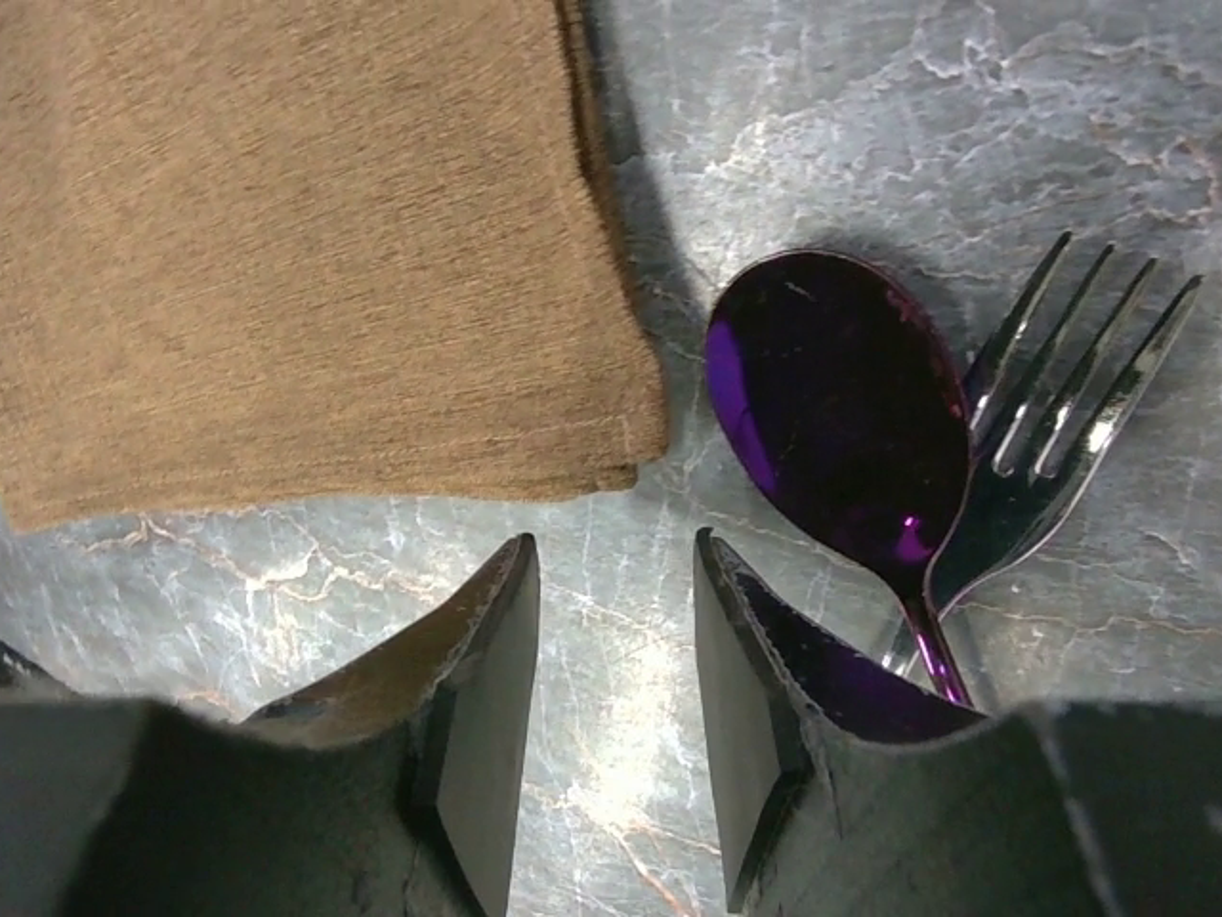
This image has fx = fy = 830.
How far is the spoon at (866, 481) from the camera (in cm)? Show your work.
Physical size ≈ 3.1 cm
Opposite edges: (792, 522), (966, 427)
Apparent size = √((966 − 792)² + (522 − 427)²) = 198 px
Depth = focal length × physical size / apparent size = 830 × 3.1 / 198 = 13.0 cm
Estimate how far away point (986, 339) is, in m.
0.12
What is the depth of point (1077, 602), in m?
0.13
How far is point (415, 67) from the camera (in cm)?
15.5
